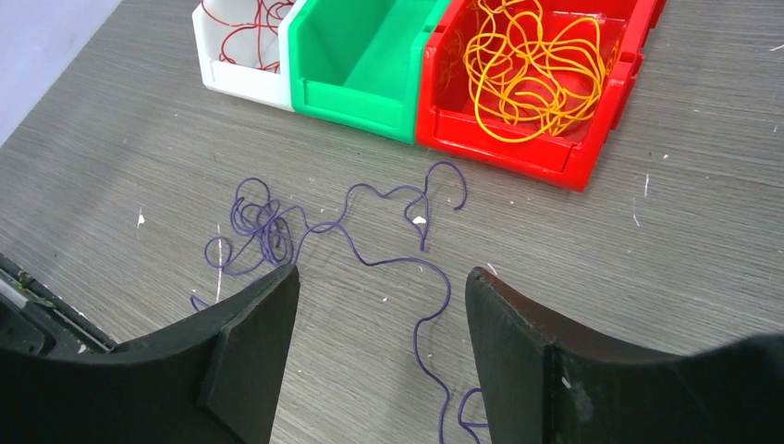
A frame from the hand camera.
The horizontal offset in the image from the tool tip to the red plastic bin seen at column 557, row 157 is 108 mm to the right.
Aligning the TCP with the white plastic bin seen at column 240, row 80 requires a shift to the left.
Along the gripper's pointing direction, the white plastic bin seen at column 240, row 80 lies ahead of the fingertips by 259 mm.
